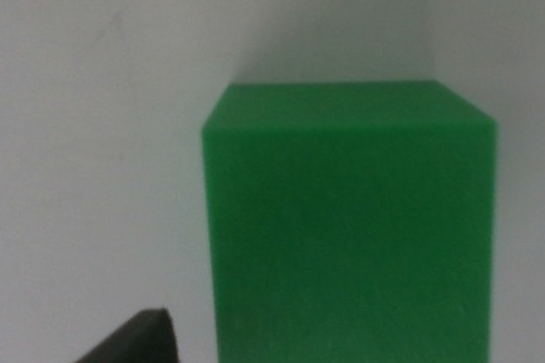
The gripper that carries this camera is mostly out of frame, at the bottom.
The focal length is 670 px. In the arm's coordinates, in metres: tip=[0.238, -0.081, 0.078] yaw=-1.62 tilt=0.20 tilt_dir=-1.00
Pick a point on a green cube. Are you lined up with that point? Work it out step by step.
Green cube: at (347, 238)
Going straight down, the gripper lands at: (389, 359)
Error right in the picture ≈ -0.006 m
Error up in the picture ≈ 0.023 m
Picture right, in the arm's axes = (cos(yaw), sin(yaw)) = (cos(-1.62), sin(-1.62)) = (-0.049, -0.999)
Picture up, in the arm's axes = (-sin(yaw), cos(yaw)) = (0.999, -0.049)
Move = error right · picture right + error up · picture up = -0.006 · (-0.049, -0.999) + 0.023 · (0.999, -0.049) = (0.023, 0.005) m
Goal = tip + move = (0.238, -0.081) + (0.023, 0.005) = (0.261, -0.076) m
Length of the move = √(0.023² + 0.005²) = 0.024 m
Lined up (within 0.02 m)? 0.024 ≥ 0.02, so no
